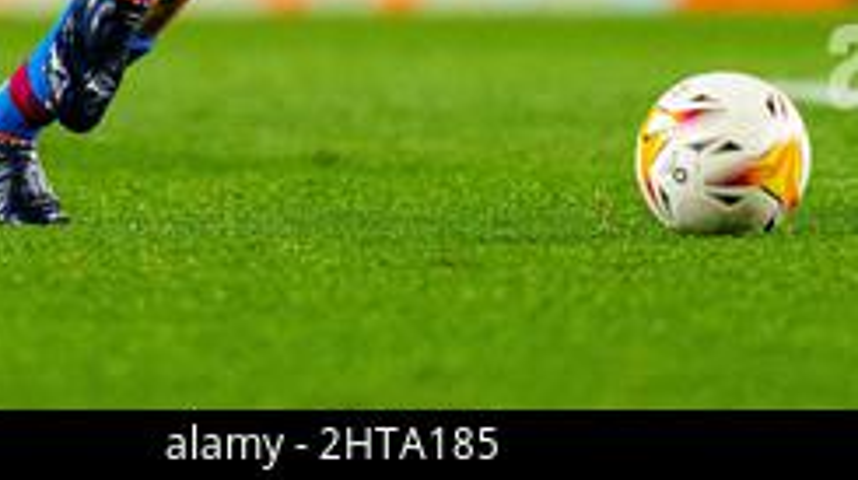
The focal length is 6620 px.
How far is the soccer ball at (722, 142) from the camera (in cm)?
1199.2
